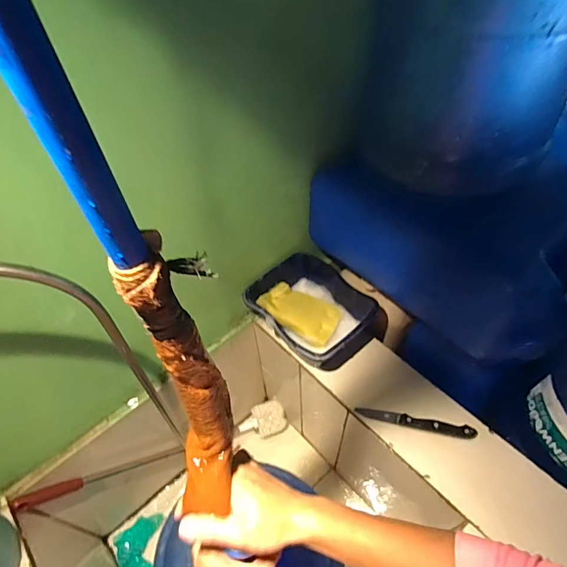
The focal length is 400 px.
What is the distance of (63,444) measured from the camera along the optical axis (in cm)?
64.6

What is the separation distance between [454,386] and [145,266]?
1.991 ft

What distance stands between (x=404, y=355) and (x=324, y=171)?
370 millimetres

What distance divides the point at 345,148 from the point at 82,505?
882 mm

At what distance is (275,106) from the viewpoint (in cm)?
58.5

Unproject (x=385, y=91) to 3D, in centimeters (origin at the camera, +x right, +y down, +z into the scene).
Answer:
(13.7, -26.2, 57.3)

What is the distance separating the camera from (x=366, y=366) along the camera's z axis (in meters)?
0.70

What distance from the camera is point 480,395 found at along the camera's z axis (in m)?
0.66

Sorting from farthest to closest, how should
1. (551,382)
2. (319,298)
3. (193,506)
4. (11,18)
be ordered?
(319,298) > (551,382) > (193,506) > (11,18)

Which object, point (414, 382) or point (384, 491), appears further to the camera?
point (384, 491)

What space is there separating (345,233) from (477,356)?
0.28 meters

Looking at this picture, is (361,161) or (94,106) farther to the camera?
(361,161)

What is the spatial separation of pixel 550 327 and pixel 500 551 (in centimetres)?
29.2

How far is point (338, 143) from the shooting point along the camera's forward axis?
63.4 centimetres

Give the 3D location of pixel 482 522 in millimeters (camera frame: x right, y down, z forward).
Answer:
(274, 332, 553)

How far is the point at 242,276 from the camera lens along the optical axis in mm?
709

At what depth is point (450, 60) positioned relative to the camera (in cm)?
50.2

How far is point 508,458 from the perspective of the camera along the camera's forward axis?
60.1 cm

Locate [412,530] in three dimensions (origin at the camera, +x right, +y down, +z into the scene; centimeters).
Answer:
(12.4, 24.0, 38.3)

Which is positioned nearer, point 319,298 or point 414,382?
point 414,382

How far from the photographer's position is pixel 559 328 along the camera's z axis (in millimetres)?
531

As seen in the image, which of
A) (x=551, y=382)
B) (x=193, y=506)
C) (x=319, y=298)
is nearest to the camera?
(x=193, y=506)

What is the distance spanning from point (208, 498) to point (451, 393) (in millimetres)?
453
